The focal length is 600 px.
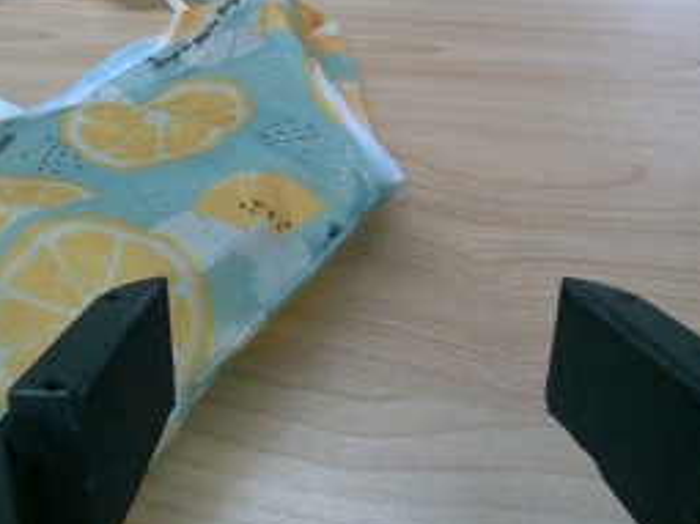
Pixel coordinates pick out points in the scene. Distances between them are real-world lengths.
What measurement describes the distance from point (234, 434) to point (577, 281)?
9.7 centimetres

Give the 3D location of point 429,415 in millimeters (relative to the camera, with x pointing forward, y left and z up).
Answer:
(154, -20, -39)

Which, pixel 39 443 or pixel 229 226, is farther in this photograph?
pixel 229 226

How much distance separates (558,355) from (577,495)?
2.41 inches

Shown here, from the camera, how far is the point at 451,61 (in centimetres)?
24.0

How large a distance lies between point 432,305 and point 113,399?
4.46 inches

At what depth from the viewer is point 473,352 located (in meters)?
0.164

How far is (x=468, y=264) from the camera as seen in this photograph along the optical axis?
0.594 ft

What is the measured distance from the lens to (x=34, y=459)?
0.064 meters

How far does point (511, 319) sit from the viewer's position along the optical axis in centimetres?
16.9

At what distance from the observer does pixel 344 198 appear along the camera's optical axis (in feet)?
0.544

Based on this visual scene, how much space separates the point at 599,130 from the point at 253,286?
0.441 feet

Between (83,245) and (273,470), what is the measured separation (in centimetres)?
7.6

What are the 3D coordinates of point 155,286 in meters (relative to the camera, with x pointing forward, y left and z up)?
(0.092, 0.031, -0.004)

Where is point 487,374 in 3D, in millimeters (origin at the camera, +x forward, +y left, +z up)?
(160, -36, -30)

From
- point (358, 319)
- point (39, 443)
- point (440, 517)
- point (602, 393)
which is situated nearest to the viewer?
point (39, 443)

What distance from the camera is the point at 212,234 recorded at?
15.6cm

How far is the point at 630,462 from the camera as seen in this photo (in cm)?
8.1

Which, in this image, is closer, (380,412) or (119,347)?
(119,347)

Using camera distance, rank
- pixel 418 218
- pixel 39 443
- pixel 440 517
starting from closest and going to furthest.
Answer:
pixel 39 443, pixel 440 517, pixel 418 218

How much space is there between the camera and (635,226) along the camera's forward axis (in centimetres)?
18.7

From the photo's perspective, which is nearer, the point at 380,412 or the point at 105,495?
the point at 105,495
